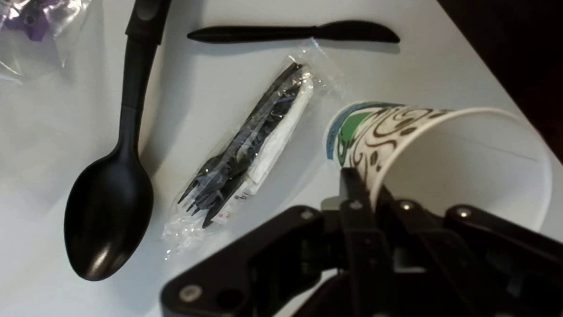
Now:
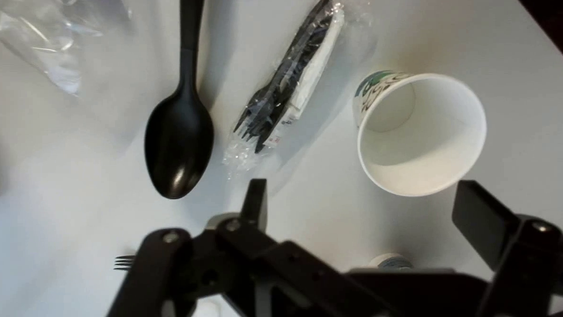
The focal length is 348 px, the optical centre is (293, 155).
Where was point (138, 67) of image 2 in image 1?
[71, 120]
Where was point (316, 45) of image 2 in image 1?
[279, 116]
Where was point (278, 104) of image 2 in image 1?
[231, 177]
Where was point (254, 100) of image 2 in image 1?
[204, 170]
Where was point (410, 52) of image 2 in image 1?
hidden
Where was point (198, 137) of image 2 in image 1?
[133, 207]
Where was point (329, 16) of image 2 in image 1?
[296, 86]
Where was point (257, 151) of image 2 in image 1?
[204, 228]
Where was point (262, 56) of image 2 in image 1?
[219, 120]
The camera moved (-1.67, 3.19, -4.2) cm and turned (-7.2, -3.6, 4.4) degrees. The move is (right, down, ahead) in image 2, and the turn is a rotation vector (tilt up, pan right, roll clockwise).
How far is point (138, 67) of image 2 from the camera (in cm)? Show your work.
Match in image 1: (71, 120)
Lens distortion: small
With the camera's turn undone = (71, 120) rotated by (7.2, 3.6, -4.4) degrees = (94, 93)
Shift in x = 94 − 138 = -44 px
Pixels from centre = 94 − 293 = -199 px
Depth = (focal length × move right − pixels from centre × move ahead) / shift = (348 × (-1.67) − (-199) × (-4.2)) / (-44) = (-581.16 − 835.8) / (-44) = -1416.96 / (-44) = 32.2 cm
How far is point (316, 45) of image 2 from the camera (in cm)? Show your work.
Match in image 1: (279, 116)
Lens distortion: small
With the camera's turn undone = (279, 116) rotated by (7.2, 3.6, -4.4) degrees = (296, 71)
Shift in y = 71 − 45 = 26 px
Pixels from centre = 71 − 155 = -84 px
Depth = (focal length × move down − pixels from centre × move ahead) / shift = (348 × 3.19 − (-84) × (-4.2)) / 26 = (1110.12 − 352.8) / 26 = 757.32 / 26 = 29.1 cm
